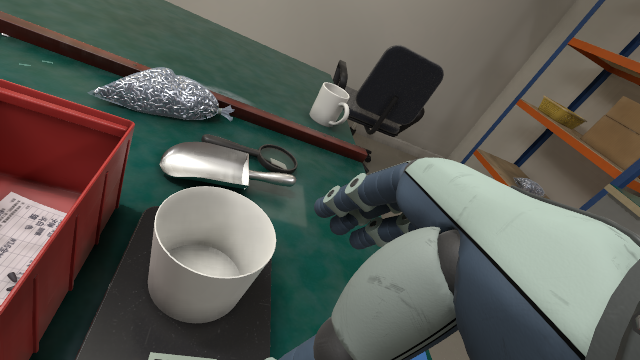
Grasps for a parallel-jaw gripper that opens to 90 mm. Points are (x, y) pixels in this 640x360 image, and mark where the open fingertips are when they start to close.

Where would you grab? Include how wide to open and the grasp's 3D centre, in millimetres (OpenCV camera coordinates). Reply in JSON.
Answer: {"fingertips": [[215, 323], [231, 268]], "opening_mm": 59, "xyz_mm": [-89, 106, 308]}

